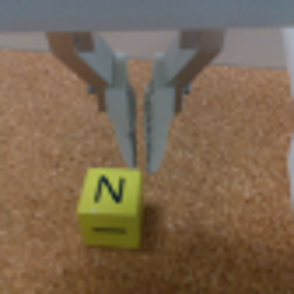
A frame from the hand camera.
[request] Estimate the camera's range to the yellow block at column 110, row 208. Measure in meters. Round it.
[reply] 0.21
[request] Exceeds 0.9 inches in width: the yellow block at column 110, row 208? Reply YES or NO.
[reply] YES
